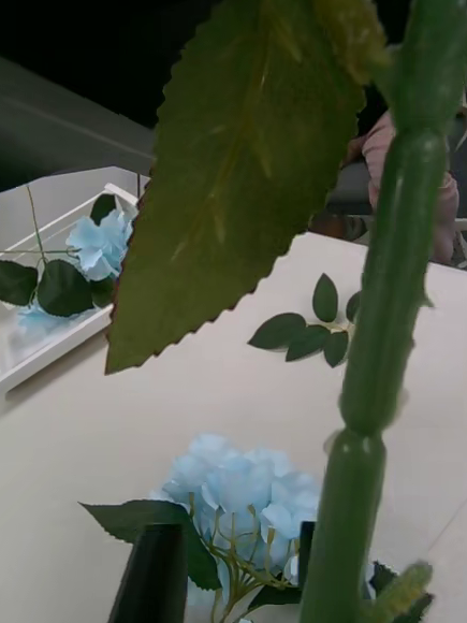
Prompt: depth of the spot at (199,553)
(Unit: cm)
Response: 27.7 centimeters or so.

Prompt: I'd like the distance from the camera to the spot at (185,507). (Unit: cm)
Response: The depth is 31.1 centimeters.

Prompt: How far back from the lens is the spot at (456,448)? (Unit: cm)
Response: It's 32.9 centimeters away.

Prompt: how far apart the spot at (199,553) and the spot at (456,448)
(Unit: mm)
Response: It comes to 214 millimeters.

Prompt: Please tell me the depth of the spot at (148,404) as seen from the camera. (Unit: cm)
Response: Estimated at 49.4 centimeters.

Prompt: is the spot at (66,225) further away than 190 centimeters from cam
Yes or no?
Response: No

